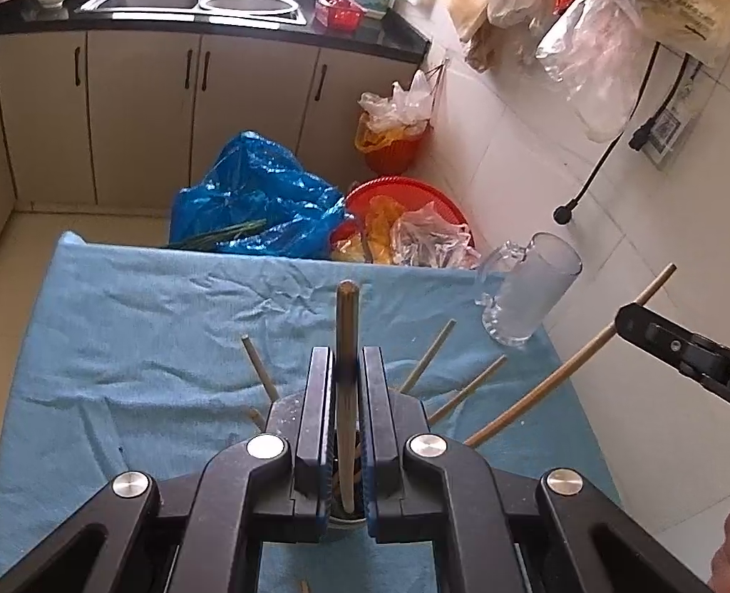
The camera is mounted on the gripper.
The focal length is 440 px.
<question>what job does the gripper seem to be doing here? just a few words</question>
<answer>picking up or placing wooden sticks</answer>
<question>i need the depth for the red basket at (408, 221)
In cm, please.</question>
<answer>100.9</answer>
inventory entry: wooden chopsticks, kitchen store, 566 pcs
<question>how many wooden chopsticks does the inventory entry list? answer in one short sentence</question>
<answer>the entry lists 566 pcs of wooden chopsticks.</answer>
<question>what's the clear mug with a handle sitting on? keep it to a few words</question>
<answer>the cloth-covered table</answer>
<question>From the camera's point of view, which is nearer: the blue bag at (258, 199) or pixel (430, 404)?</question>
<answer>pixel (430, 404)</answer>
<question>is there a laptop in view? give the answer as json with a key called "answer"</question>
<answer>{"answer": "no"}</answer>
